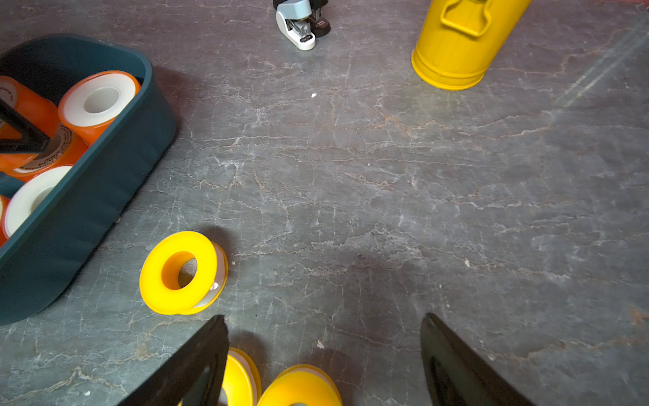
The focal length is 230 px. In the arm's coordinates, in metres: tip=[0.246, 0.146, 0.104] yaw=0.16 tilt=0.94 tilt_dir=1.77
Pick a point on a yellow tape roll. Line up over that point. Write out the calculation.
Yellow tape roll: pixel (170, 299)
Where the gripper would land: (326, 326)
Gap right in the picture ≈ -0.114 m
Gap up in the picture ≈ 0.015 m
Picture right, in the arm's axes = (cos(yaw), sin(yaw)) = (cos(0.16), sin(0.16)) = (0.987, 0.159)
Picture up, in the arm's axes = (-sin(yaw), cos(yaw)) = (-0.159, 0.987)
Move = gap right * picture right + gap up * picture up = -0.114 * (0.987, 0.159) + 0.015 * (-0.159, 0.987) = (-0.115, -0.003) m
New position = tip + move = (0.246, 0.146) + (-0.115, -0.003) = (0.131, 0.143) m
Length of the move = sqrt((-0.115)^2 + (-0.003)^2) = 0.115 m
Lined up before moving (within 0.02 m)? 0.115 >= 0.02, so no
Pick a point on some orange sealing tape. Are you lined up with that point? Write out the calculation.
Orange sealing tape: pixel (91, 105)
Where the gripper would land: (326, 326)
Gap right in the picture ≈ -0.219 m
Gap up in the picture ≈ 0.169 m
Picture right, in the arm's axes = (cos(yaw), sin(yaw)) = (cos(0.16), sin(0.16)) = (0.987, 0.159)
Picture up, in the arm's axes = (-sin(yaw), cos(yaw)) = (-0.159, 0.987)
Move = gap right * picture right + gap up * picture up = -0.219 * (0.987, 0.159) + 0.169 * (-0.159, 0.987) = (-0.243, 0.132) m
New position = tip + move = (0.246, 0.146) + (-0.243, 0.132) = (0.003, 0.278) m
Length of the move = sqrt((-0.243)^2 + 0.132^2) = 0.277 m
Lined up (within 0.02 m)? 0.277 >= 0.02, so no
